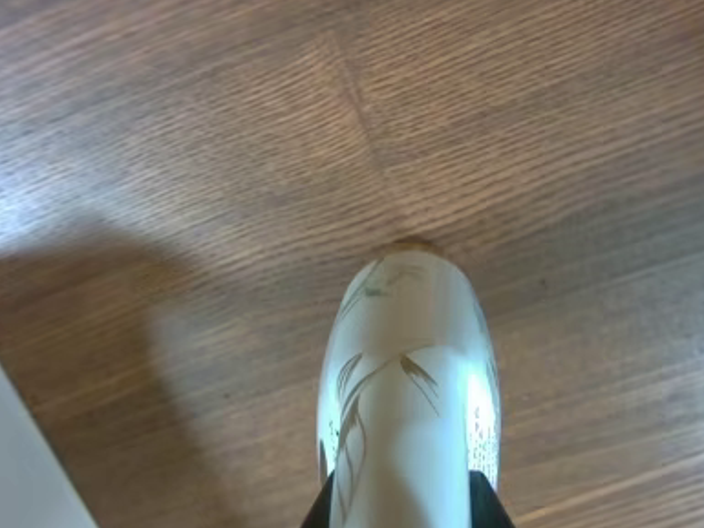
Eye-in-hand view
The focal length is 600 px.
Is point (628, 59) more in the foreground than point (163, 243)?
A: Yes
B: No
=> A: Yes
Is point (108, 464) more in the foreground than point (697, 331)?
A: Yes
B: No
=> B: No
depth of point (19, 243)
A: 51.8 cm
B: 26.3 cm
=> B: 26.3 cm
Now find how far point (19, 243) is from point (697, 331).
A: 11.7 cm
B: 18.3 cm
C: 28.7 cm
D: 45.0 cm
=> C: 28.7 cm
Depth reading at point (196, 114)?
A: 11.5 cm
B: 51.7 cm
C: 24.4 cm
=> C: 24.4 cm
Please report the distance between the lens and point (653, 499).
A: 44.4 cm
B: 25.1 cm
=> B: 25.1 cm
